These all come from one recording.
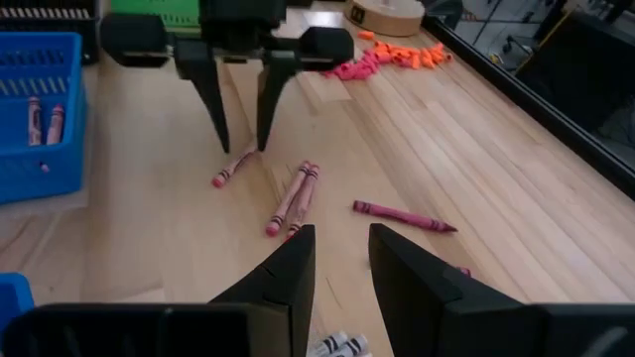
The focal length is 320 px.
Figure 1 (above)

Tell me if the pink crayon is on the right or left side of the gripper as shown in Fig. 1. Right
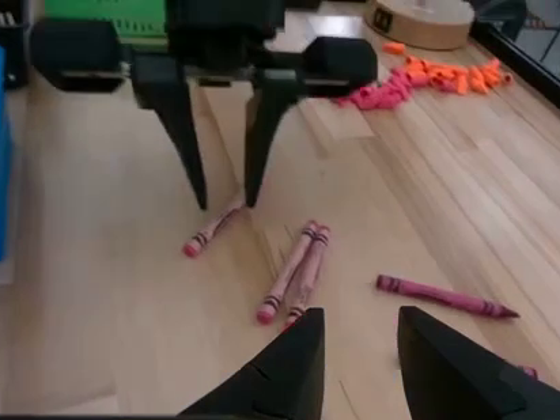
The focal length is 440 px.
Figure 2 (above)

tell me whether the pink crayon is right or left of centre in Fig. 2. Right
